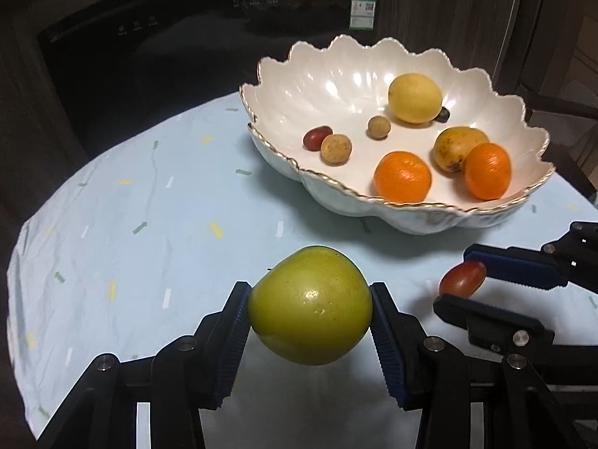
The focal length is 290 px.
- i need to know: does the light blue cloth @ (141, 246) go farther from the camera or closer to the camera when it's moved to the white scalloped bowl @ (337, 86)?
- Farther.
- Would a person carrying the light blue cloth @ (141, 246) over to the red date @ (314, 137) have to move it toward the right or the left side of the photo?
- Right.
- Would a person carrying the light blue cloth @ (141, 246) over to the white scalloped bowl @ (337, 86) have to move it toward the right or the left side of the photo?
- Right.
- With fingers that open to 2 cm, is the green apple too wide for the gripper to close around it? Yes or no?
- Yes.
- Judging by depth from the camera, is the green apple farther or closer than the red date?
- Closer.
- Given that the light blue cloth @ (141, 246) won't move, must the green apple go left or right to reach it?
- Left.
